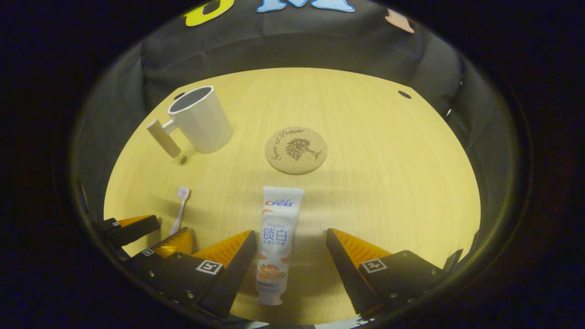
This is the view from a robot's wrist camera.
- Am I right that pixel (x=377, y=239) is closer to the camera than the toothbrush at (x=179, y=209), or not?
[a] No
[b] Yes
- b
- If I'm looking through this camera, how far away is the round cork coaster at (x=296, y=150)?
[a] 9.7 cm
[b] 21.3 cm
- b
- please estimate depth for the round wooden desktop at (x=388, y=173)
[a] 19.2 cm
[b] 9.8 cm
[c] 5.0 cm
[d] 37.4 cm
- a
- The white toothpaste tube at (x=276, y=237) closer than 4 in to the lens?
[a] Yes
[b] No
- b
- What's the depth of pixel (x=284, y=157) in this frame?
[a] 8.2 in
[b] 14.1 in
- a
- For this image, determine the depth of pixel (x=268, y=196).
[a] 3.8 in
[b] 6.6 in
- b
